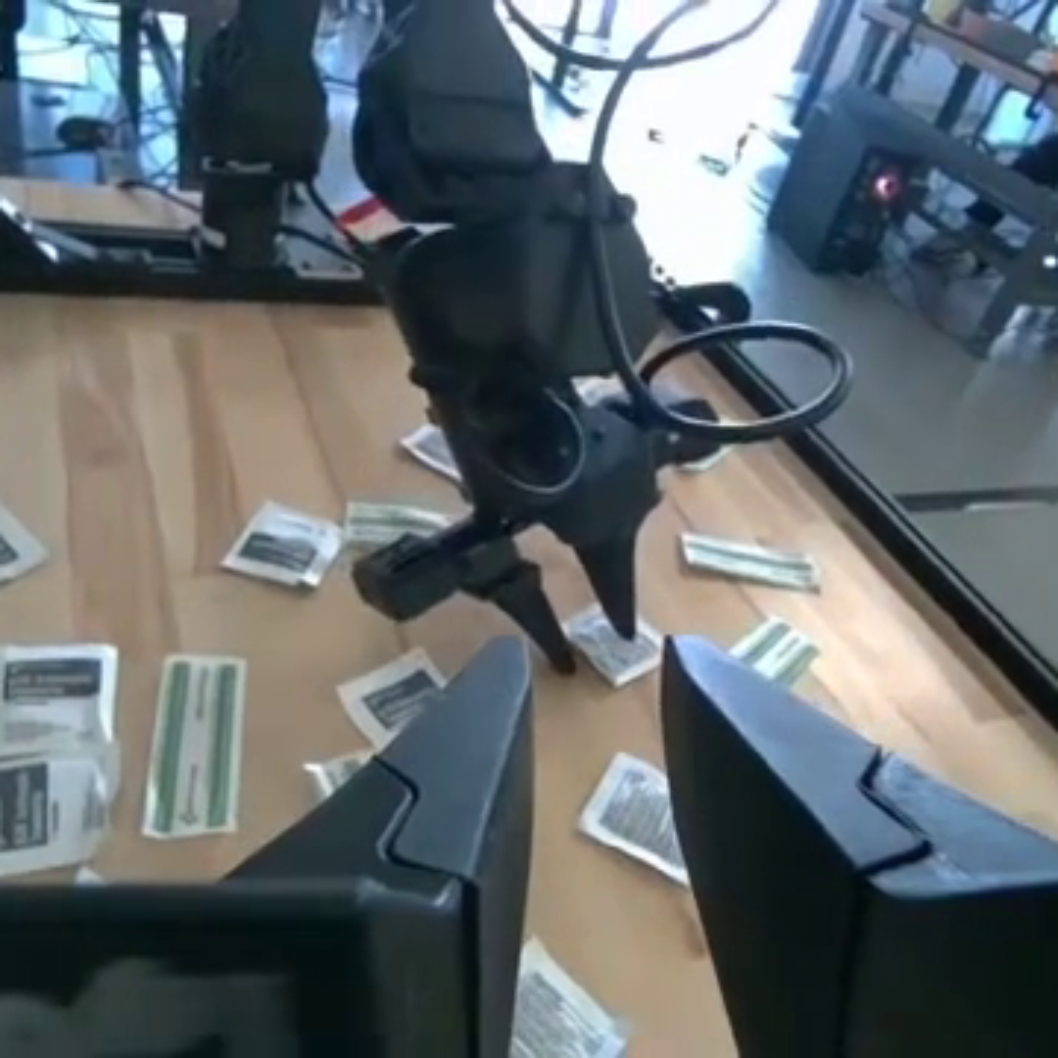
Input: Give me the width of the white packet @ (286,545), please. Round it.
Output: 5 cm.
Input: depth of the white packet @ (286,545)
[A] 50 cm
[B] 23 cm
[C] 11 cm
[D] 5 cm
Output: A
